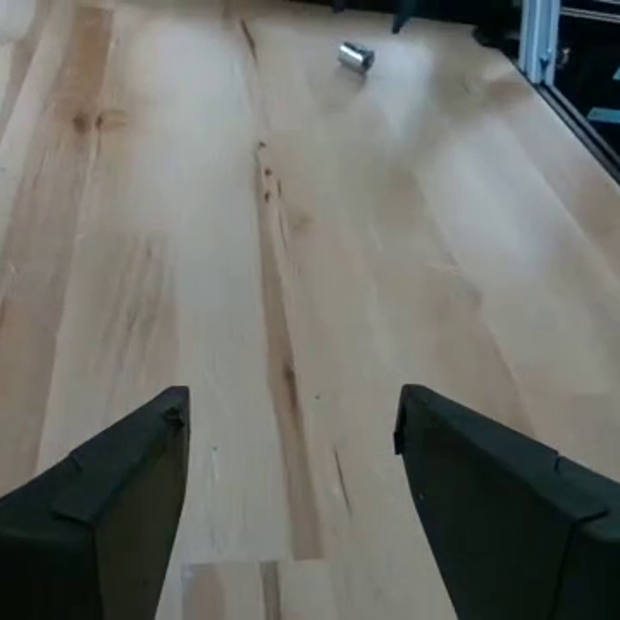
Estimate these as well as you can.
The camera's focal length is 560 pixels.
Give me the in-plane correction for aiming the gripper at the small silver cylinder. Answer: Slide 2.5 inches right and 3.7 inches up.
How much further along its pointing direction must the tool tip go to reach the level of the small silver cylinder? Answer: The small silver cylinder: 13.5 inches.
